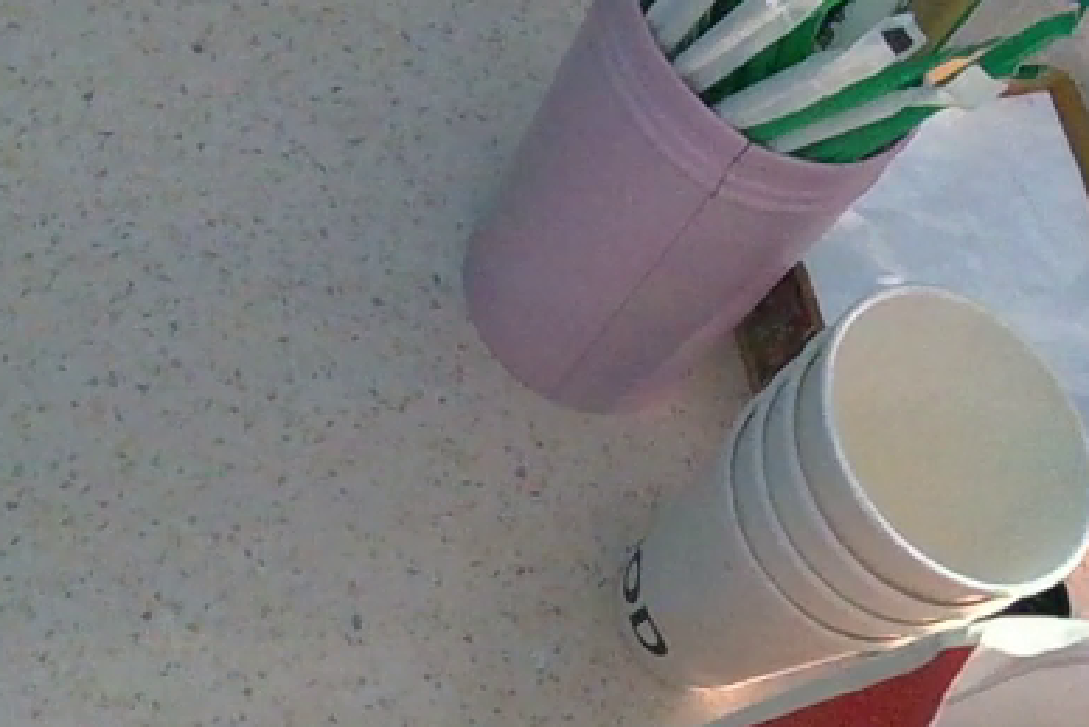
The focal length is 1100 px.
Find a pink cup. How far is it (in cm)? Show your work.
Position in the image: (646, 225)
Endpoints: (528, 133), (753, 301)
Apparent size = √((753 − 528)² + (301 − 133)²) = 281 px
Actual size ≈ 9.3 cm
Distance from the camera = focal length × actual size / apparent size = 1100 × 9.3 / 281 = 36.4 cm
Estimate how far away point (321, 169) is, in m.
0.420
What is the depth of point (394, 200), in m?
0.428
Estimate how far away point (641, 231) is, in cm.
33.4
